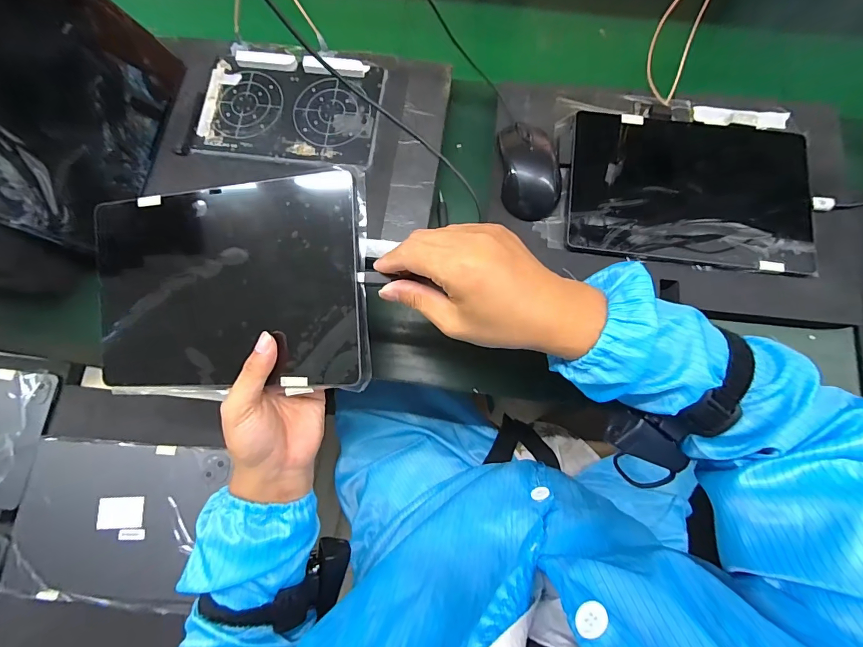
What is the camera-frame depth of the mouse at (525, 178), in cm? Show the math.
Edges: (525, 124), (532, 222)
Physical size across the view ≈ 10.7 cm
Apparent size = √((532 - 525)² + (222 - 124)²) = 98 px
Focal length ≈ 390 px
Distance = focal length × physical size / apparent size = 390 × 10.7 / 98 = 42.6 cm
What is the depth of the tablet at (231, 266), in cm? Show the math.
Edges: (100, 284), (363, 284)
Physical size across the view ≈ 22.3 cm
Apparent size = 363 - 100 = 263 px
Distance = focal length × physical size / apparent size = 390 × 22.3 / 263 = 33.1 cm
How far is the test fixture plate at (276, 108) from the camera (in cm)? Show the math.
Edges: (202, 102), (379, 119)
Physical size across the view ≈ 20.9 cm
Apparent size = √((379 - 202)² + (119 - 102)²) = 178 px
Distance = focal length × physical size / apparent size = 390 × 20.9 / 178 = 45.8 cm
